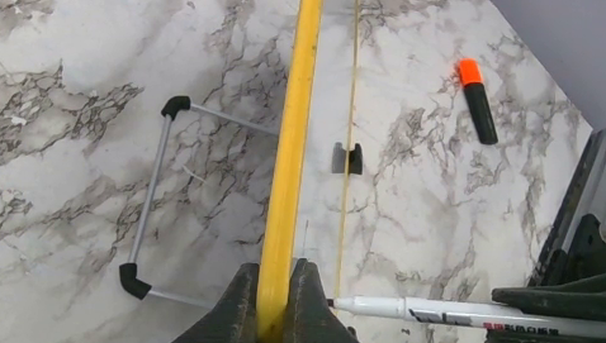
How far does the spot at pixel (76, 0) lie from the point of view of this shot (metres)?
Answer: Its depth is about 0.410 metres.
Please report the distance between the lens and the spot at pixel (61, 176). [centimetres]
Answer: Estimated at 34.9 centimetres.
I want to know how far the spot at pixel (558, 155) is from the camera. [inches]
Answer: Roughly 28.0 inches from the viewpoint.
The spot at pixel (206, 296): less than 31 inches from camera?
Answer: yes
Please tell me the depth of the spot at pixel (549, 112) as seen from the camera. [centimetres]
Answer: Somewhere near 74.8 centimetres.
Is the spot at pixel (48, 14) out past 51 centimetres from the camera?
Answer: no
